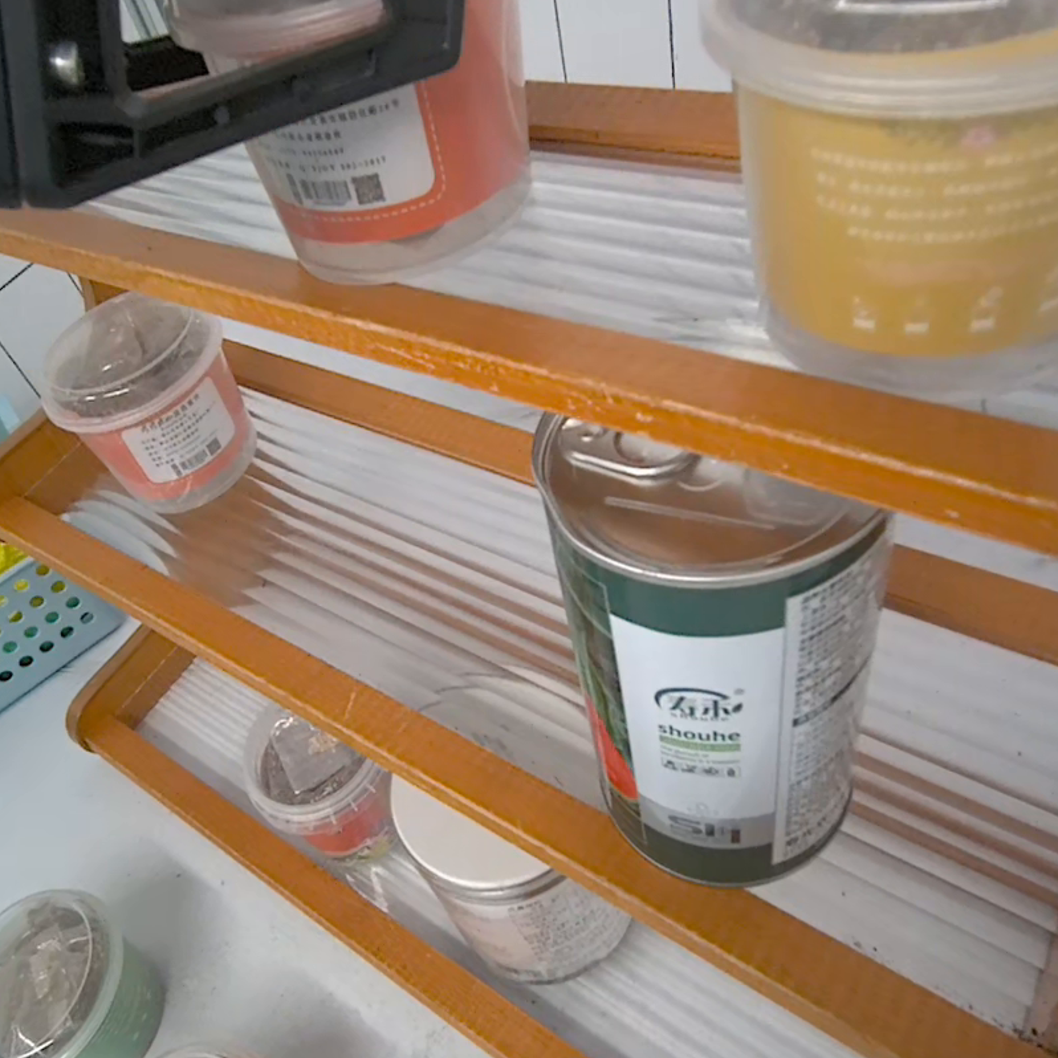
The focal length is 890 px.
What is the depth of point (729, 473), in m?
0.182
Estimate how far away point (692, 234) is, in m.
0.202
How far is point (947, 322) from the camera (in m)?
0.144
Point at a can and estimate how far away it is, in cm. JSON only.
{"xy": [724, 572], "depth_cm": 16.9}
